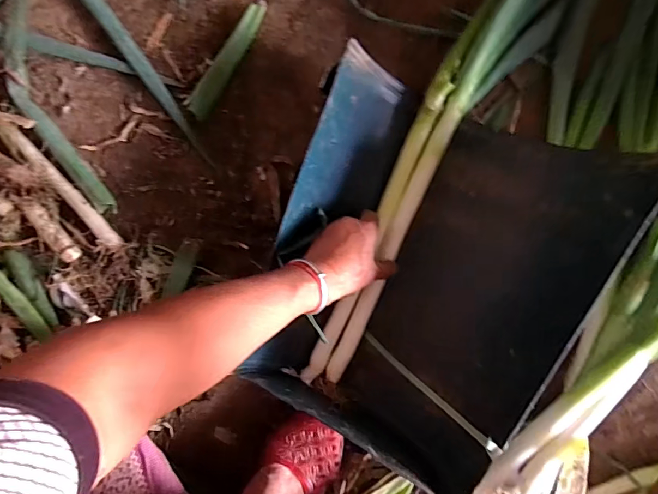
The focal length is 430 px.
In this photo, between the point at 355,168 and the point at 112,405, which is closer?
the point at 112,405

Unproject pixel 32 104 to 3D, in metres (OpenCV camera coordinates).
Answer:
(-0.381, -0.182, 0.547)

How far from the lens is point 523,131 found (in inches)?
20.77

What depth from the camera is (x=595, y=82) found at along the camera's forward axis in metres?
0.525

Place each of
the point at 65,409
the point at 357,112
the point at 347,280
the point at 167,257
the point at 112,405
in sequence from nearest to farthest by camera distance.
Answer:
the point at 65,409 → the point at 112,405 → the point at 347,280 → the point at 357,112 → the point at 167,257

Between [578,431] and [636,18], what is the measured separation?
1.520 ft

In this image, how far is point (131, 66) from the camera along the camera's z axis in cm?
53.4

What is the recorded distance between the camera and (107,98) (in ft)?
1.807

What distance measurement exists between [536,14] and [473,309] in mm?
346

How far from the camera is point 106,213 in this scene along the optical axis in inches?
21.22

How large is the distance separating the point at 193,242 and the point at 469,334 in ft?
1.110

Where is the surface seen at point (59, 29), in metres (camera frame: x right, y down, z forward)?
(-0.346, -0.278, 0.554)

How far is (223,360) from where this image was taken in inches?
12.20

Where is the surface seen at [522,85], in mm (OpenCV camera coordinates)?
(229, -190, 540)

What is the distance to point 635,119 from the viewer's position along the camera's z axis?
527mm

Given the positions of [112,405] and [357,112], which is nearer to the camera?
[112,405]

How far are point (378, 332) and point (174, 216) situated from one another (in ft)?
0.963

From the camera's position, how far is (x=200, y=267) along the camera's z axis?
0.532 m

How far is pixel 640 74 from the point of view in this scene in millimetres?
526

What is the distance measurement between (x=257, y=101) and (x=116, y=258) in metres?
0.260

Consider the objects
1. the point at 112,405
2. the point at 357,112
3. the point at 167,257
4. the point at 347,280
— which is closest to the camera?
the point at 112,405

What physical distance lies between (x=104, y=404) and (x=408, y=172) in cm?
39.7

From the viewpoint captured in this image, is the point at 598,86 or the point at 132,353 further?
the point at 598,86
